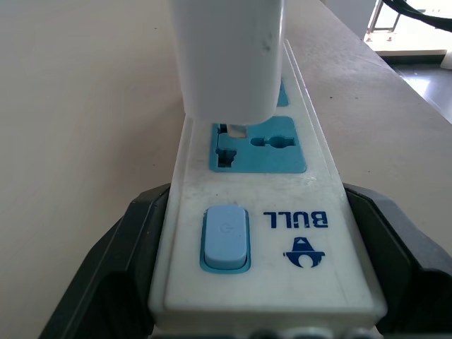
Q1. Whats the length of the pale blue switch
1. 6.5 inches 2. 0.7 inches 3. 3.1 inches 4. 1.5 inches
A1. 2

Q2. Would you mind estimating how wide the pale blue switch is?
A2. 0.4 inches

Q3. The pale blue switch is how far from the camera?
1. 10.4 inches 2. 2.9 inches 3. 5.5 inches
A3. 2

